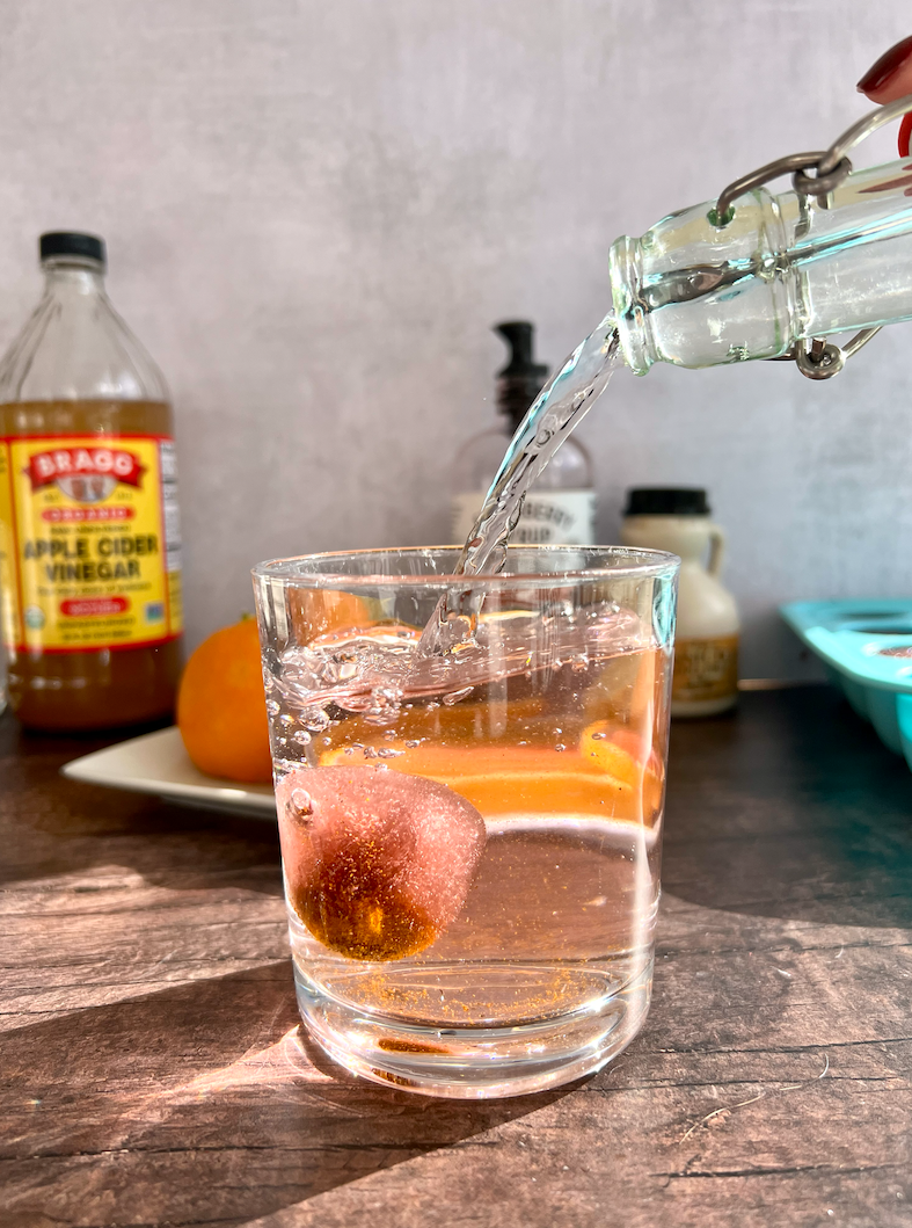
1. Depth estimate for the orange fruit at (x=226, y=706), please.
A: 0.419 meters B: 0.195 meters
A: 0.419 meters
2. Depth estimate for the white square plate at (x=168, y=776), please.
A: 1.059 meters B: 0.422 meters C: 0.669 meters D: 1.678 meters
B: 0.422 meters
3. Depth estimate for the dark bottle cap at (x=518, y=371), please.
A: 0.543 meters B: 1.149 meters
A: 0.543 meters
